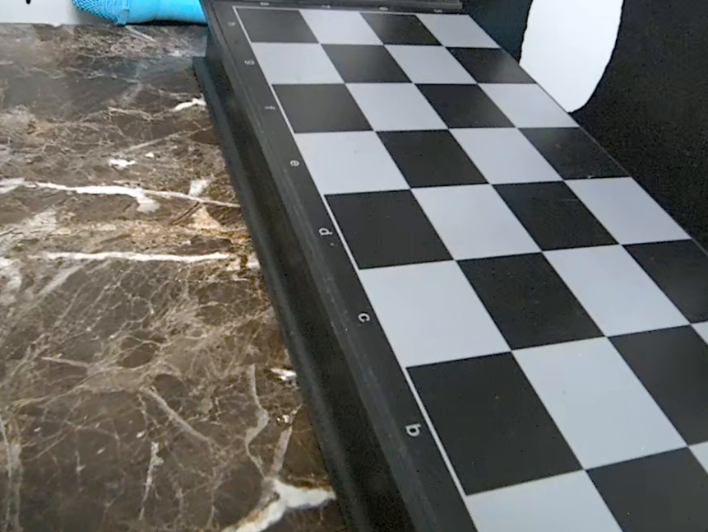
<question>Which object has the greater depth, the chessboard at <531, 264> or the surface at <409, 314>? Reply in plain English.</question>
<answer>Between the chessboard at <531, 264> and the surface at <409, 314>, the one lying at greater depth is the chessboard at <531, 264>.</answer>
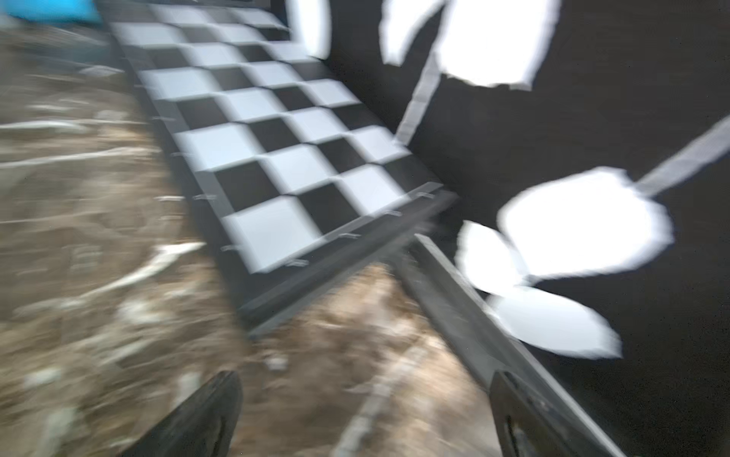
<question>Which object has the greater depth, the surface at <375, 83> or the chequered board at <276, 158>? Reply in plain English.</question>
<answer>Between the surface at <375, 83> and the chequered board at <276, 158>, the one lying at greater depth is the surface at <375, 83>.</answer>
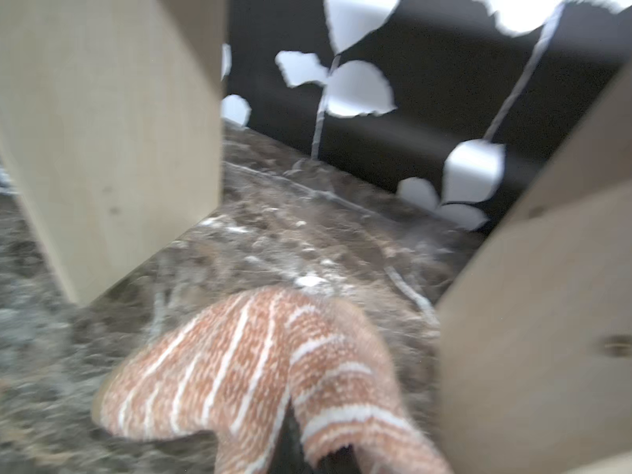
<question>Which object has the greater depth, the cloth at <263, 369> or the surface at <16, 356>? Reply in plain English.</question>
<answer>Between the cloth at <263, 369> and the surface at <16, 356>, the one lying at greater depth is the surface at <16, 356>.</answer>
